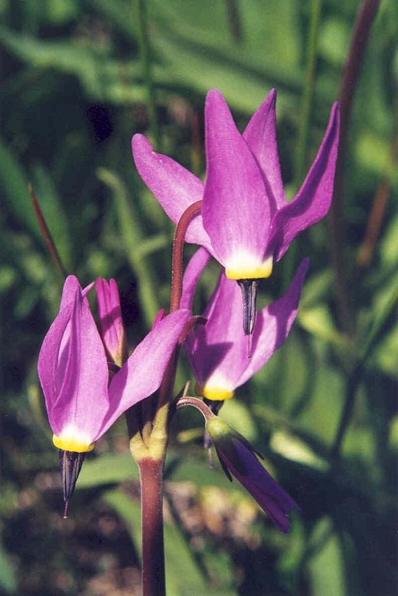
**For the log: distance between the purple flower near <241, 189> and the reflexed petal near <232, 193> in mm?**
1 millimeter

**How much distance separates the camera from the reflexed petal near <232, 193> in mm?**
96 millimeters

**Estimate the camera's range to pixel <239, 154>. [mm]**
95 millimeters

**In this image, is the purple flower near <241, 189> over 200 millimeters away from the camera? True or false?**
False

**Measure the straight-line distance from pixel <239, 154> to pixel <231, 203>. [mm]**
5 millimeters

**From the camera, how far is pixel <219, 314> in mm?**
109 millimeters

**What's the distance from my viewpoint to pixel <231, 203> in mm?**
97 millimeters

